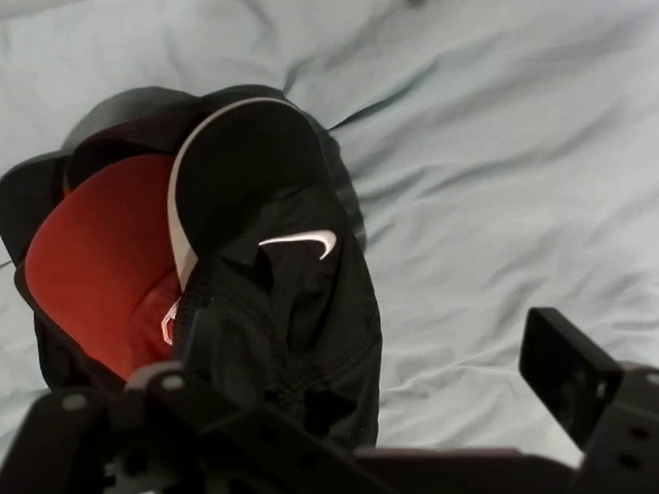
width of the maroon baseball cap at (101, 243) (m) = 0.094
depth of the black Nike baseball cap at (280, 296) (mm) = 339
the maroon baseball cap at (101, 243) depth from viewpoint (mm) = 323
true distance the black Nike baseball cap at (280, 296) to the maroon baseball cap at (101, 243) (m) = 0.110
